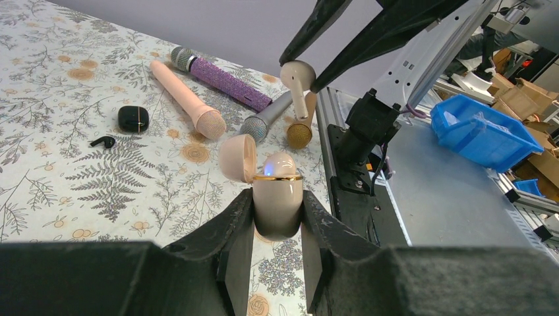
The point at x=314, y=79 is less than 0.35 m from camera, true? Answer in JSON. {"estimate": true}
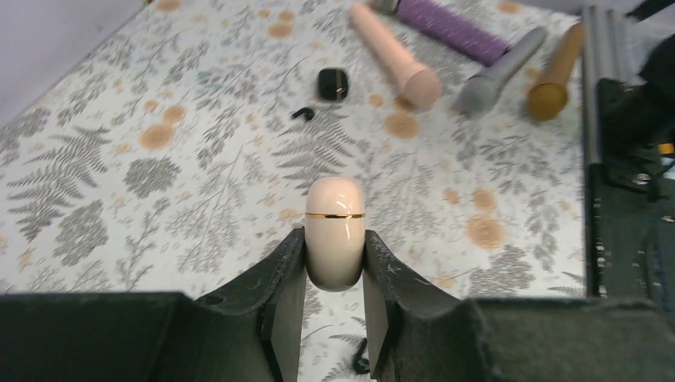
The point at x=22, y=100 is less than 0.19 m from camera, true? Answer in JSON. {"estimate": false}
